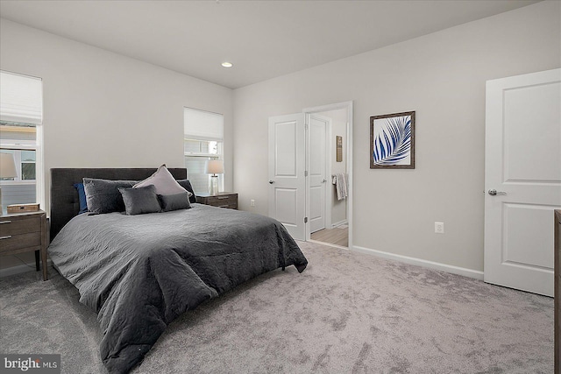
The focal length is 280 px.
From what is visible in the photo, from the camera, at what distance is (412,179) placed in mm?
3293

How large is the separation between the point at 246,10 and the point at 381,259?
3.16m

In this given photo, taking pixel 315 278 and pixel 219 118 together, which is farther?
pixel 219 118

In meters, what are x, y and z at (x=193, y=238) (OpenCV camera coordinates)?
(-0.69, 0.41, 2.17)

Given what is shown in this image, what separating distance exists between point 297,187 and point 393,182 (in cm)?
148

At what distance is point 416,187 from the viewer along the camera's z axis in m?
3.26

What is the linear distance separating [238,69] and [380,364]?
4013 millimetres

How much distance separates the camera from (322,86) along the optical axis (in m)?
4.04

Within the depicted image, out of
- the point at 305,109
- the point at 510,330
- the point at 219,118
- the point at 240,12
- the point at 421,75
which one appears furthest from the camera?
the point at 219,118

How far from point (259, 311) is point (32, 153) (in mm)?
3104

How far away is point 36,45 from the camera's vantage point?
300cm

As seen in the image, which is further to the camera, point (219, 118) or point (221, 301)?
point (219, 118)

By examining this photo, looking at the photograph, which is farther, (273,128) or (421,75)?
(273,128)

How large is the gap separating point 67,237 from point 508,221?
13.9 feet

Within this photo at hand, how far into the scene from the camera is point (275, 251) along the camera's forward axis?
111 inches

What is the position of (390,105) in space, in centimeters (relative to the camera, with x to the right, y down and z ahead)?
(136, -101, 342)

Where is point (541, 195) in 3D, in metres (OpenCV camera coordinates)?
(2.32, 0.08, 2.46)

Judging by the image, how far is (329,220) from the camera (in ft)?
17.5

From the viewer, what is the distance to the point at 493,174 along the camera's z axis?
2676mm

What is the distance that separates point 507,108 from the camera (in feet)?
8.46

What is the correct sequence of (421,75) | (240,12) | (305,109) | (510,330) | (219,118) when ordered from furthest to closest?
(219,118) > (305,109) > (421,75) > (240,12) > (510,330)

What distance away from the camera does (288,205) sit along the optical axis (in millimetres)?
4543

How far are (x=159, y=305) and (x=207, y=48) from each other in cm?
303
